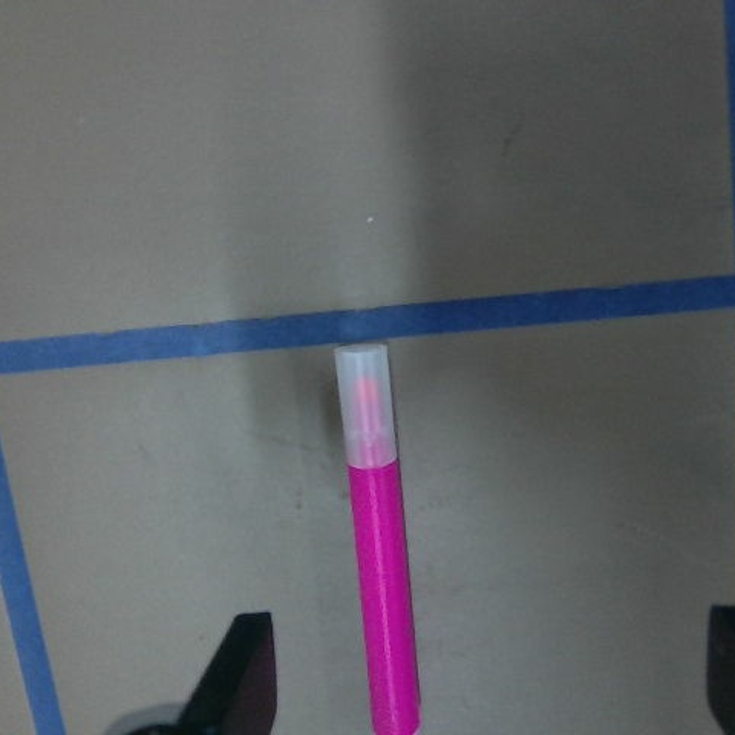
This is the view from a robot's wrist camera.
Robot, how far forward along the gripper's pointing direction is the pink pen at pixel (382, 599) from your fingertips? About 2.5 in
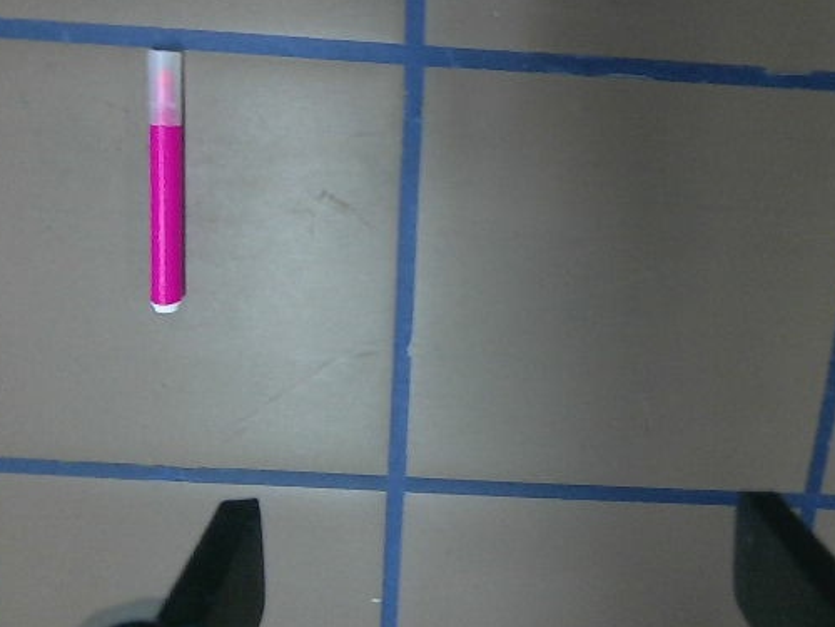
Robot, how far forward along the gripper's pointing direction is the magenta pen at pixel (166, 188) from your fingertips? About 9.5 in
